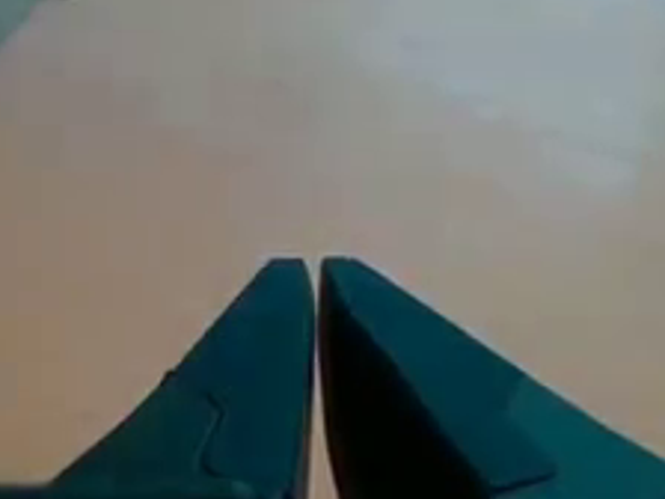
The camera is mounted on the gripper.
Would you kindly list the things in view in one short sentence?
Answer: Two dark teal gripper fingers and a pale, slightly shiny surface are in view.
Tell which is farther away: the spot at (292, 99) or the spot at (431, 328).
Answer: spot at (292, 99)
Guess how far the spot at (601, 375) is from the lens. Give it in centimeters. Digits only.
Answer: 20.6
between the spot at (636, 470) and the point seen at (506, 167) which is further from camera
Answer: point seen at (506, 167)
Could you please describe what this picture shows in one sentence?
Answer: The picture is a blurry view from a gripper camera, with two dark tapered fingers close together in front of a pale, mostly empty surface with a soft sheen.
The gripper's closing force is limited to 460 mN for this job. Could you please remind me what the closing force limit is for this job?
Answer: The closing force limit is 460 mN.
What is the distance between the camera and the spot at (574, 248) (centimeters)? Digits only.
Answer: 23.2
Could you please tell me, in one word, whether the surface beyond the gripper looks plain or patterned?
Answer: Plain
